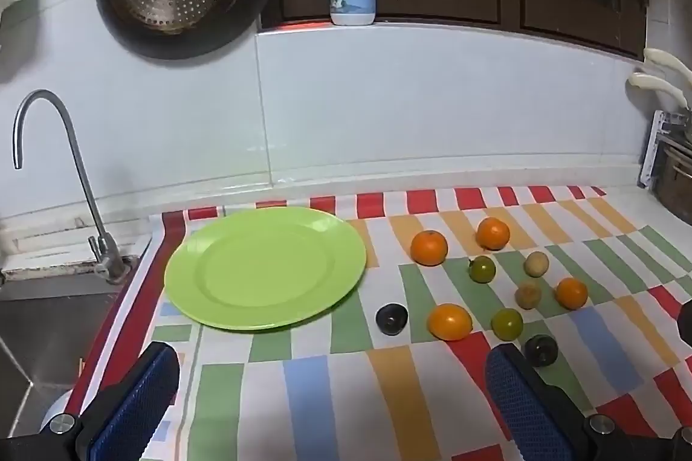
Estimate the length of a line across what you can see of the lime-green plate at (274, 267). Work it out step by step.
True span ≈ 21.6 cm
Edges: (165, 283), (365, 254)
Apparent span = √((365 - 165)² + (283 - 254)²) = 202 px
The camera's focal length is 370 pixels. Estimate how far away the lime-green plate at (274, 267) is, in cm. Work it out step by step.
Distance from the camera = focal length × true span / apparent span = 370 × 21.6 / 202 = 39.6 cm
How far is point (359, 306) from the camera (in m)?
0.35
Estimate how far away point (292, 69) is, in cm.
42.3
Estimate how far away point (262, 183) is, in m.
0.50
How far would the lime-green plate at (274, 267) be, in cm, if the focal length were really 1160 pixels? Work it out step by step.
Distance from the camera = focal length × true span / apparent span = 1160 × 21.6 / 202 = 124.0 cm
